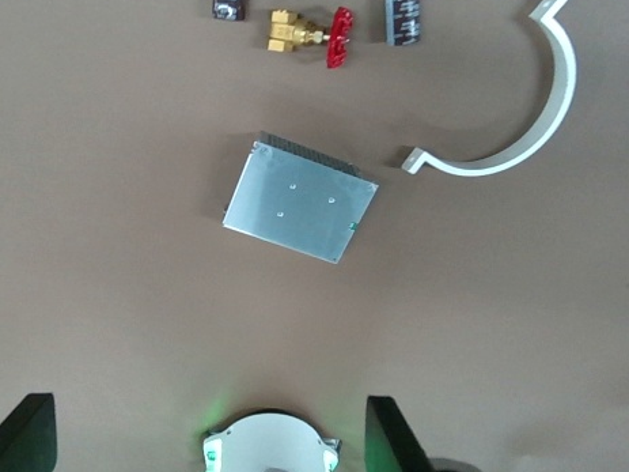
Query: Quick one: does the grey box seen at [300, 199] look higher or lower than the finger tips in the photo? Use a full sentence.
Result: The grey box seen at [300, 199] is higher in the photo.
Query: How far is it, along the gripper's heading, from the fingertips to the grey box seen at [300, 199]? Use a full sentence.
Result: Moving straight along its axis, the tool tip reaches the level of the grey box seen at [300, 199] after 37.1 cm.
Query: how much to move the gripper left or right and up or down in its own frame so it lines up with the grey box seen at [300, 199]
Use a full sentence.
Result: To line the gripper up with the grey box seen at [300, 199] in its own frame, it should move 6.7 cm to the right and 5.6 cm up.
